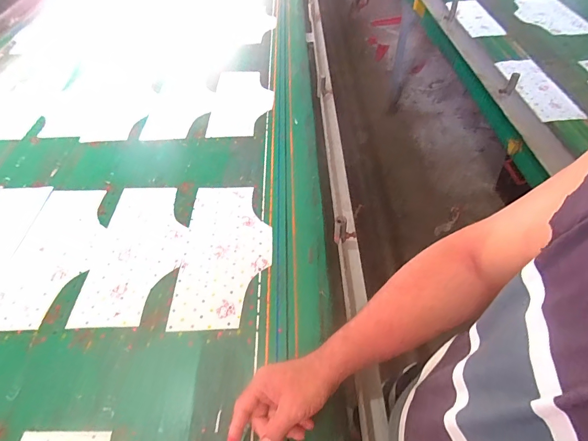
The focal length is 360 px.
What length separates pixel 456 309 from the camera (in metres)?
0.429

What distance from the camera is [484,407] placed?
28.4 centimetres

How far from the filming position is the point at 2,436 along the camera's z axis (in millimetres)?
500

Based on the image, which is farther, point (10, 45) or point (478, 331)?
point (10, 45)

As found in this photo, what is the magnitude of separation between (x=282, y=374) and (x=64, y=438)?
318 millimetres

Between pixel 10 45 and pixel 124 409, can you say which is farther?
pixel 10 45

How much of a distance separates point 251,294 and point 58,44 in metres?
1.492

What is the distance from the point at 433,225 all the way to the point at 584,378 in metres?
2.203

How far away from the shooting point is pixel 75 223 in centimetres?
75.2

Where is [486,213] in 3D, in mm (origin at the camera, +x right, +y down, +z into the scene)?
(1241, -45, 2292)

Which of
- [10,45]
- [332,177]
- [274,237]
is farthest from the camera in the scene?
[10,45]

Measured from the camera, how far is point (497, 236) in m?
0.356

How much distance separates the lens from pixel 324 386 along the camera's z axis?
17.33 inches

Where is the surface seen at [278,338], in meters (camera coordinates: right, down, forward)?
(-0.025, 0.189, 0.569)

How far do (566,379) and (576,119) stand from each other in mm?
1029

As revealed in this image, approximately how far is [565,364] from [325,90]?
899mm

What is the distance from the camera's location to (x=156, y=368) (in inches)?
21.46

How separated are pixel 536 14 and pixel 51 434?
2015mm

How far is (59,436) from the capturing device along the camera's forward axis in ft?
1.604

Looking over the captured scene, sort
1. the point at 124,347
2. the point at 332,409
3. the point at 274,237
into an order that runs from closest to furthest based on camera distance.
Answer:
the point at 332,409 < the point at 124,347 < the point at 274,237

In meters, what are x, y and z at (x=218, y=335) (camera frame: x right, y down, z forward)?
(-0.121, 0.186, 0.576)

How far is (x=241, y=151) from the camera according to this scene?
886mm

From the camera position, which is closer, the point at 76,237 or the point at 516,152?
the point at 76,237
